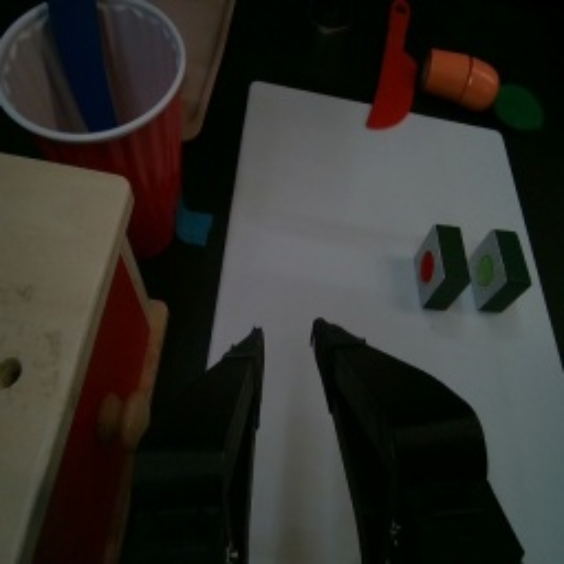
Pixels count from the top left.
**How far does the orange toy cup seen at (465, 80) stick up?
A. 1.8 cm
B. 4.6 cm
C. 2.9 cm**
C. 2.9 cm

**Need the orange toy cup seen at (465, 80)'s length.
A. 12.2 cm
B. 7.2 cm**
B. 7.2 cm

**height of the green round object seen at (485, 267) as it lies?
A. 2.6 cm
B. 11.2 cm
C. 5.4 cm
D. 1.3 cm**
A. 2.6 cm

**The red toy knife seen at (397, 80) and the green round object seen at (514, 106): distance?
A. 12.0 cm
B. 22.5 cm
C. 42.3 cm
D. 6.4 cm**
A. 12.0 cm

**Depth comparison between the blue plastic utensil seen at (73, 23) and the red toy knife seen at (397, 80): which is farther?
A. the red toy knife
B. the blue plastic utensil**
A. the red toy knife

